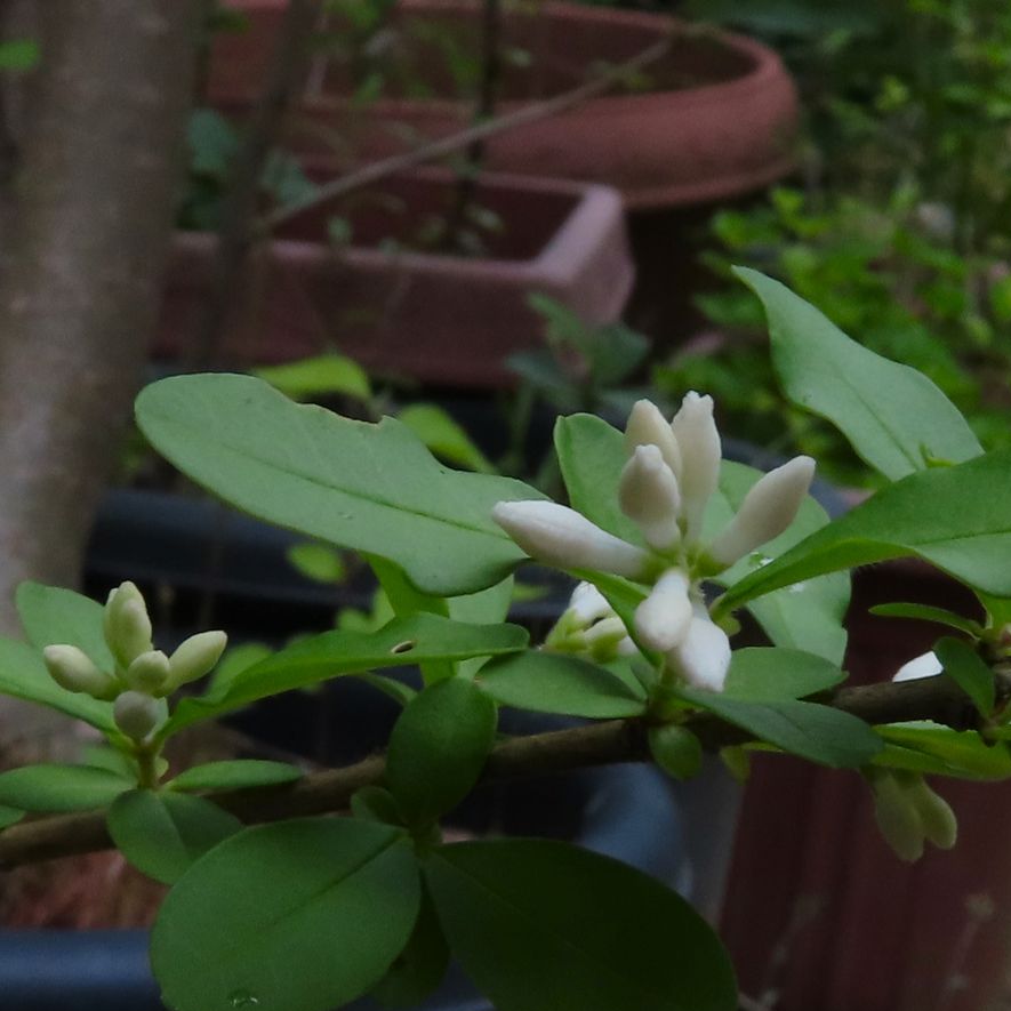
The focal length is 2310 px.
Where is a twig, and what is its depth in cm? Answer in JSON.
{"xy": [471, 136], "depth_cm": 112.3}
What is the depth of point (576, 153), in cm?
155.5
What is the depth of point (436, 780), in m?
0.35
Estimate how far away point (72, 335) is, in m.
0.81
